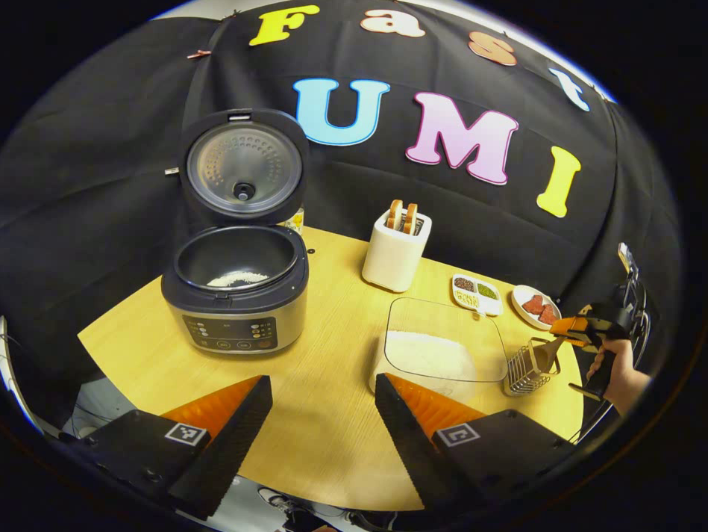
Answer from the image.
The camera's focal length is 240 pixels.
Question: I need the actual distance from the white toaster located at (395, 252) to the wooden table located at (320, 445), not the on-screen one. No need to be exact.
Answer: 0.43 m

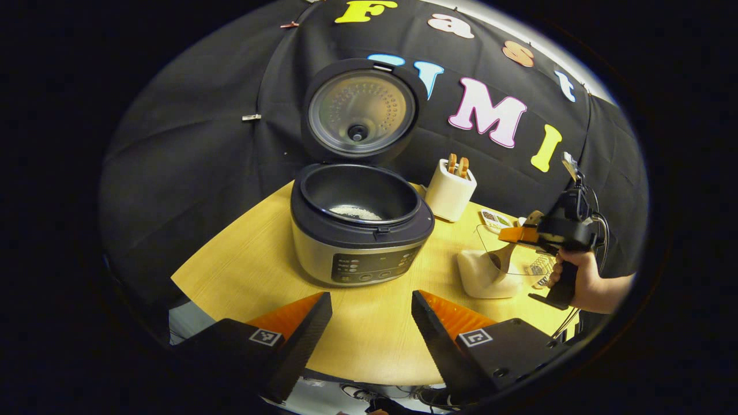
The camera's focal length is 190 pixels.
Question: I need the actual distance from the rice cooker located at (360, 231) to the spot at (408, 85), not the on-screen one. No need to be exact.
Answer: 0.29 m

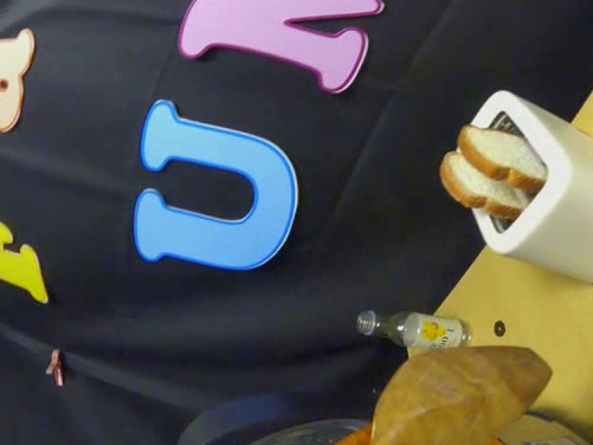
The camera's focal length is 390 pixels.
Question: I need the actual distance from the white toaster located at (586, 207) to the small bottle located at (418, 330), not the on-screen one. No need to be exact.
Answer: 0.36 m

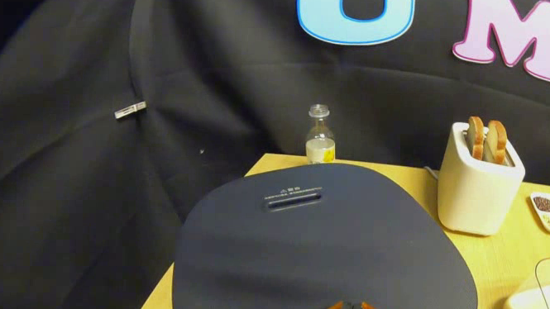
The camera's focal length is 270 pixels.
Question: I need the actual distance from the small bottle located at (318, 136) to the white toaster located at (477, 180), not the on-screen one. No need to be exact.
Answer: 0.32 m

